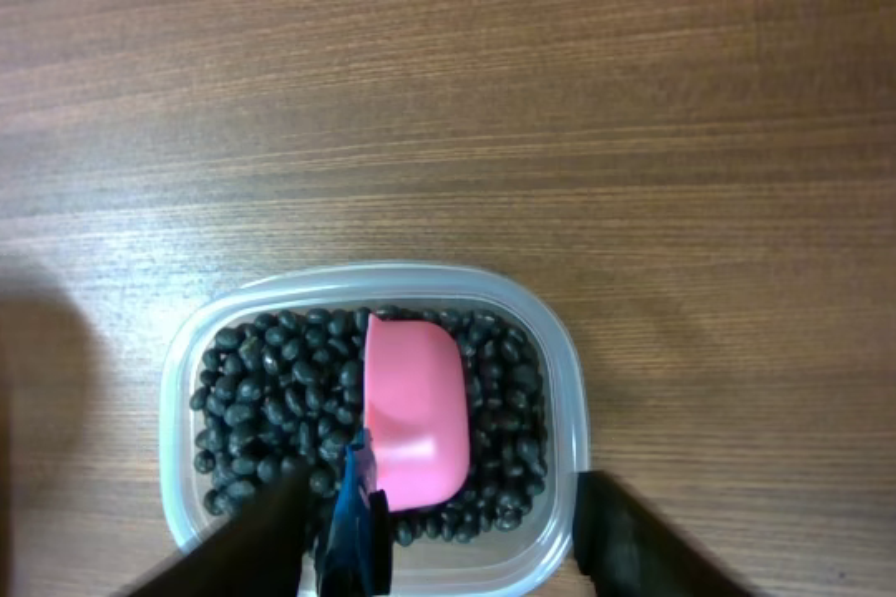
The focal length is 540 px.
1. Give the along-axis distance from the fingertip plane to the bowl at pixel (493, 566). In m, please.
0.06 m
2. How far would the fingers have to move in a straight line to touch the pink scoop (m)?
0.10 m
3. how about the bowl, up or down from the tool axis in the gripper cam?
Down
